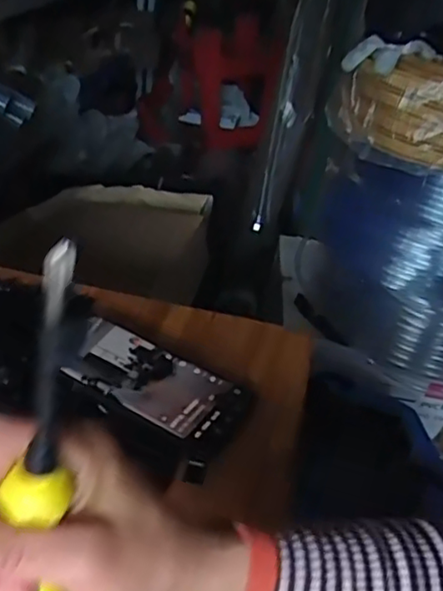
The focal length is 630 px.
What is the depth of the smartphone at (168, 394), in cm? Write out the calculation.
Opposite edges: (84, 338), (238, 428)
Physical span parallel to the image plane ≈ 13.6 cm
Span in pixels = √((238 − 84)² + (428 − 338)²) = 178 px
Depth = focal length × physical span ÷ span in pixels = 630 × 13.6 ÷ 178 = 48.1 cm
